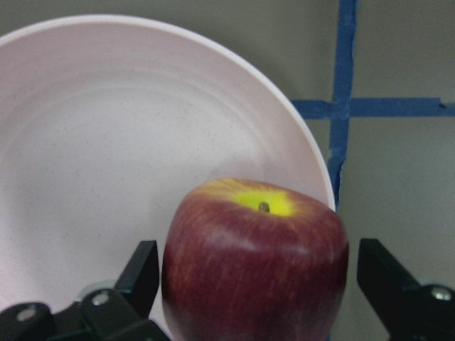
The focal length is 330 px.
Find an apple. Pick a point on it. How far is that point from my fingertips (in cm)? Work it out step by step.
Where the fingertips would meet: at (257, 249), depth ~ 15.9 cm
Apple: at (254, 258), depth ~ 10.5 cm
Ahead = object depth - fingertip depth = 10.5 - 15.9 = -5.4 cm
Right of the fingertips ~ -0.5 cm
Down from the fingertips ~ -1.0 cm
Straight-line distance = sqrt(ahead**2 + right**2 + down**2) = sqrt((-5.4)**2 + (-0.5)**2 + (-1.0)**2) = 5.5 cm
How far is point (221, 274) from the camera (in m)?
0.106
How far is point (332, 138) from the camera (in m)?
0.172
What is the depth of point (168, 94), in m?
0.153
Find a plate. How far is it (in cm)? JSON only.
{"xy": [126, 111], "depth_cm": 15.7}
